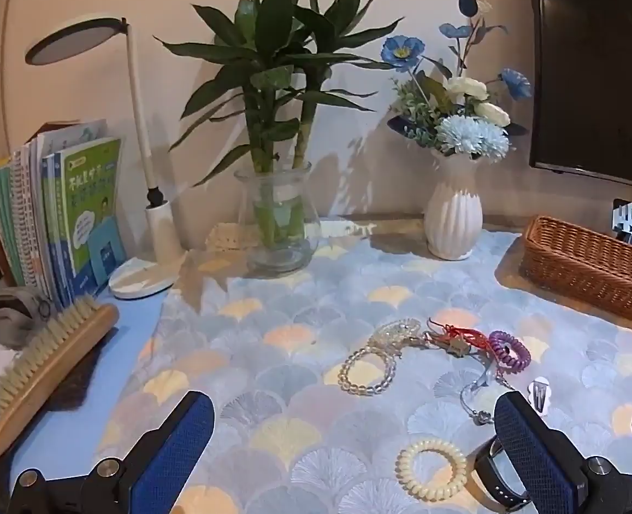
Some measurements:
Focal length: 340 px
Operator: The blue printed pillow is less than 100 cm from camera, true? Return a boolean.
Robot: I don't see a blue printed pillow.
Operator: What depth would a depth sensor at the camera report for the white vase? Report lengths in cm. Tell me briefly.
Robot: Somewhere near 46.7 cm.
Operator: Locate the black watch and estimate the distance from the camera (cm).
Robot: column 498, row 478, 18.3 cm
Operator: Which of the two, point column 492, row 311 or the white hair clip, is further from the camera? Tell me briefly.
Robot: Point column 492, row 311, it's more distant.
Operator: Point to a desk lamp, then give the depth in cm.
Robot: column 146, row 272, 53.2 cm
